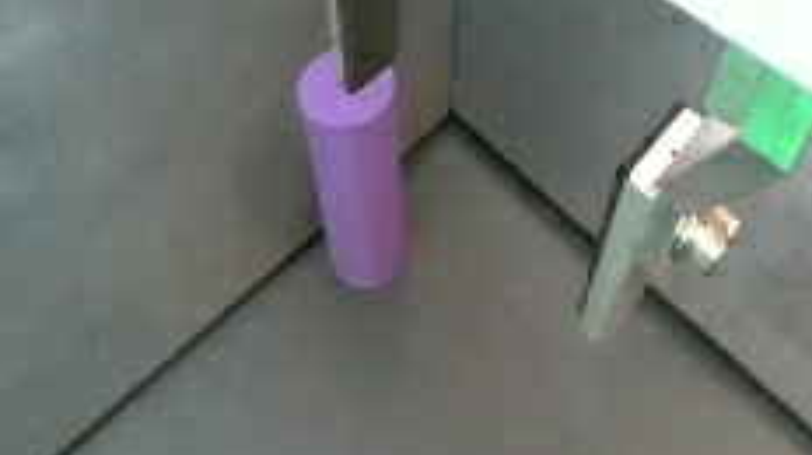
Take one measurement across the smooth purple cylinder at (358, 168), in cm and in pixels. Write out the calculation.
Actual size ≈ 4.3 cm
Edge pixels: (317, 171), (397, 167)
Size in pixels = √((397 - 317)² + (171 - 167)²) = 80 px
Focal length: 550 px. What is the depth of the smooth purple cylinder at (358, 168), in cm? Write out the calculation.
Depth = focal length × actual size / size in pixels = 550 × 4.3 / 80 = 29.6 cm
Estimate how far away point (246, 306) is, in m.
0.343
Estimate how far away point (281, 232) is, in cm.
34.8
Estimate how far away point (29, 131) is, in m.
0.279
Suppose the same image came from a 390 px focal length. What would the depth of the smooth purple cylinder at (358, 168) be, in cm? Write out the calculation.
Depth = focal length × actual size / size in pixels = 390 × 4.3 / 80 = 21.0 cm
